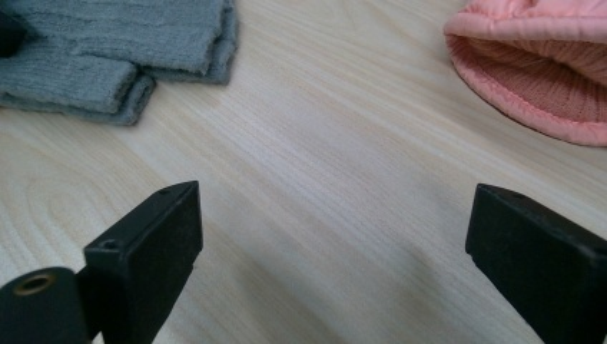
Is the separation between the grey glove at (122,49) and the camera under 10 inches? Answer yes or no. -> yes
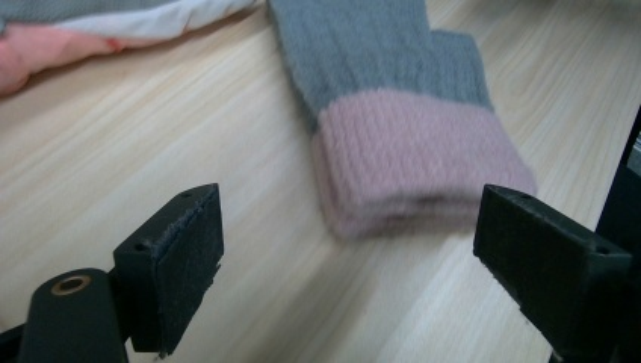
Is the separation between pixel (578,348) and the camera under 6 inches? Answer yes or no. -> yes
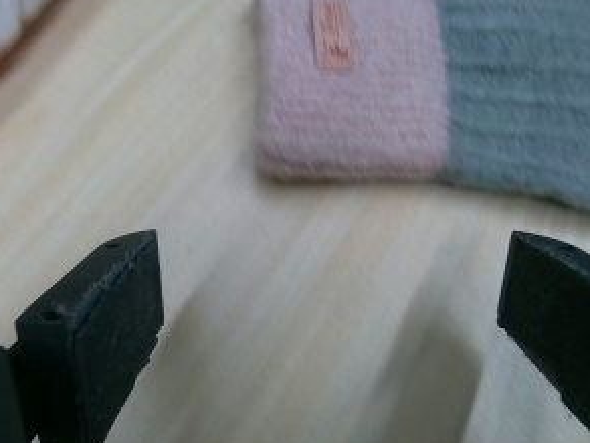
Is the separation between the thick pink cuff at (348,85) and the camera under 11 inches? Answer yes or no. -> yes
